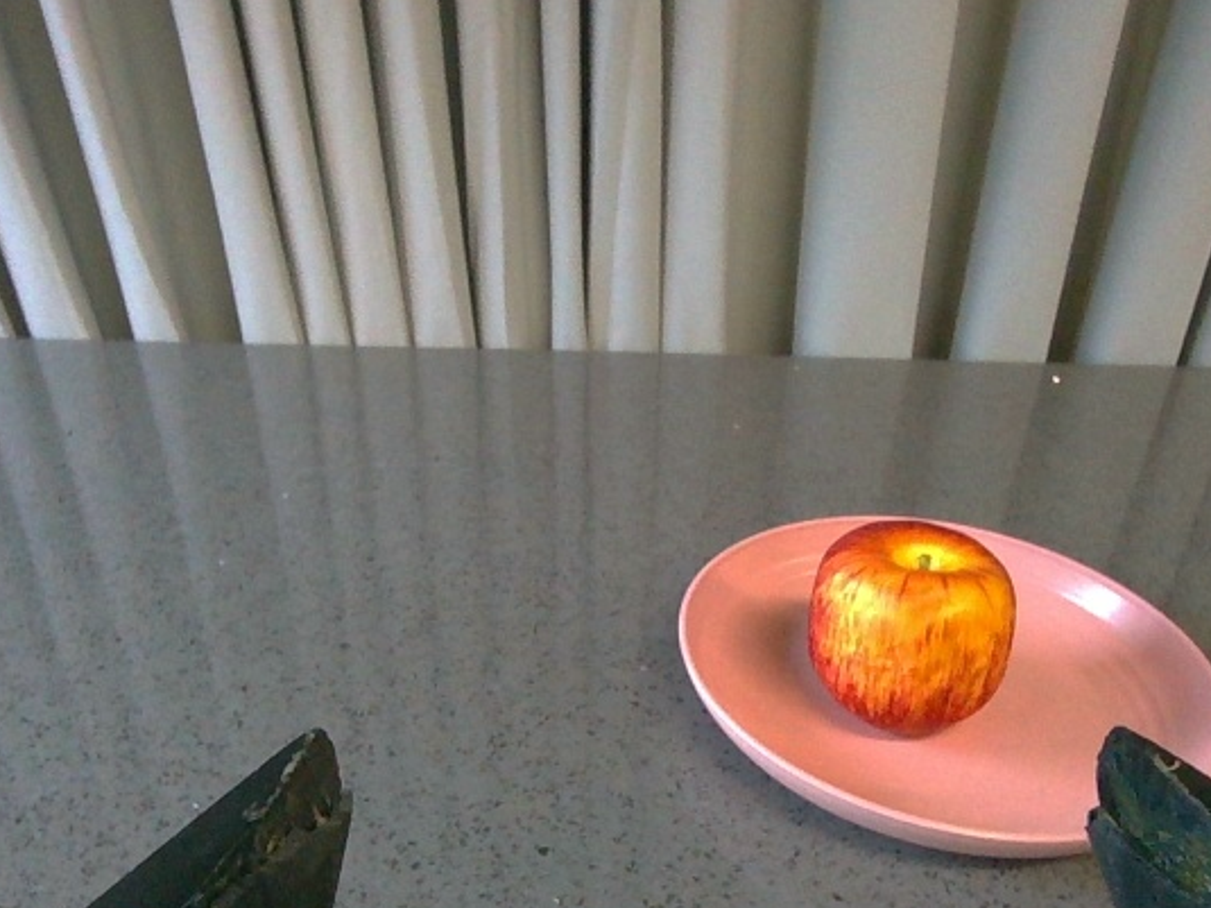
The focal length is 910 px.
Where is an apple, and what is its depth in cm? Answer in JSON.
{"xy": [913, 623], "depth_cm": 29.0}
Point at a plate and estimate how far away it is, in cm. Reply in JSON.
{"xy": [1098, 675], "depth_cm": 35.4}
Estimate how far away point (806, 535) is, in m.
0.42
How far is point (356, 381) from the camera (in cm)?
67.2
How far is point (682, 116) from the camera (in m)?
0.64
